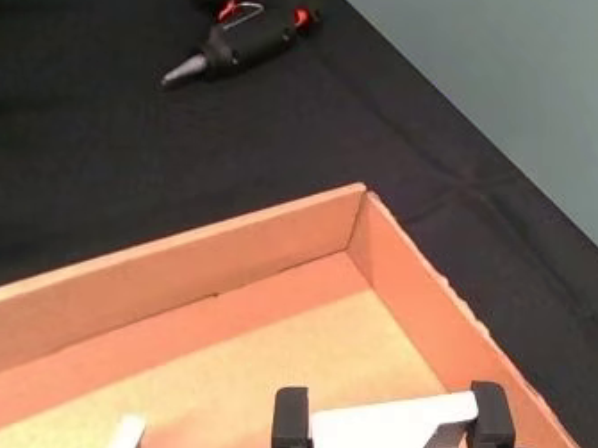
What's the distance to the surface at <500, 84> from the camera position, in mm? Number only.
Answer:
756
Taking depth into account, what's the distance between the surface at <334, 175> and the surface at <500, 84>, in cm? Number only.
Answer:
46.1
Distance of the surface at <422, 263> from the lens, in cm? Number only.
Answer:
28.2
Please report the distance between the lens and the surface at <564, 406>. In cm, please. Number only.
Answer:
29.6
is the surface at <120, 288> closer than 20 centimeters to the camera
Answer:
No
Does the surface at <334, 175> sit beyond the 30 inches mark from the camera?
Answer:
No
